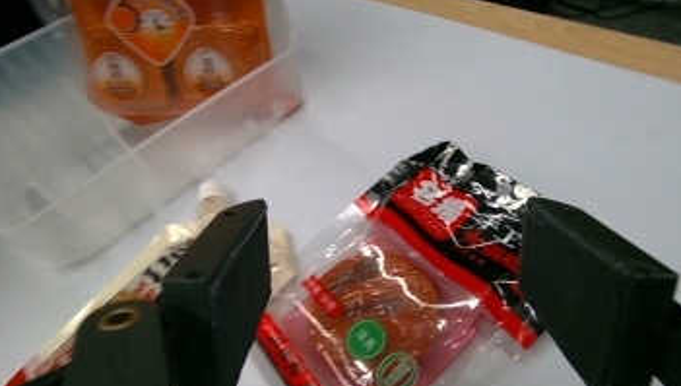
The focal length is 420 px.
- What is the distance between the spot at 548,45 and the packet at 433,220, measured point to point? Roughly is fine.
- approximately 223mm
- How far back from the lens is the spot at 105,0? Roughly is fine.
- approximately 297mm
- depth from camera for the packet at 433,220
Roughly is fine.
- approximately 216mm
- Estimate the camera's range to the spot at 4,330. Roughly is fine.
- approximately 256mm
- Depth check: is the spot at 637,241 in front of the spot at 359,78 from the camera's point of view? Answer yes or no.
- yes
- From the camera, how far is the spot at 548,45? Roughly is fine.
- approximately 342mm
- In this picture, how far from the camera is the spot at 30,175? Roughly is fine.
- approximately 342mm
